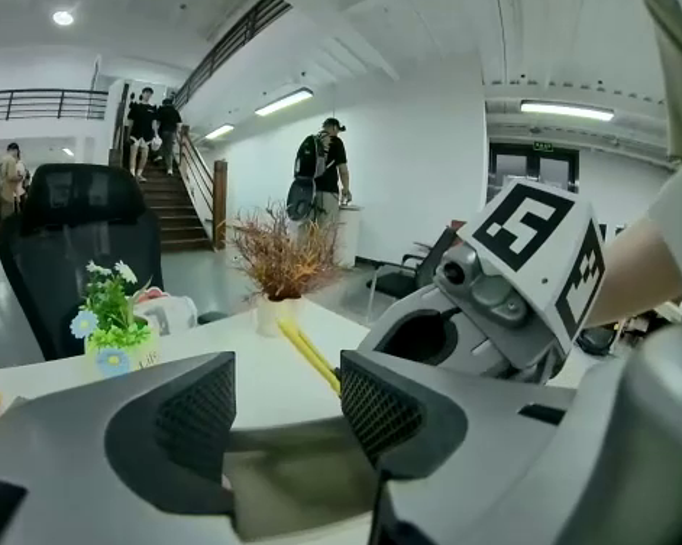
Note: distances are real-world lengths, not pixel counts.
Going straight from the spot at pixel <190, 265> to the spot at pixel <264, 158> covers 2.6 m.
The spot at pixel <190, 265> lies at roughly 2.2 m from the camera.
The spot at pixel <245, 127> lies at roughly 3.8 m from the camera.
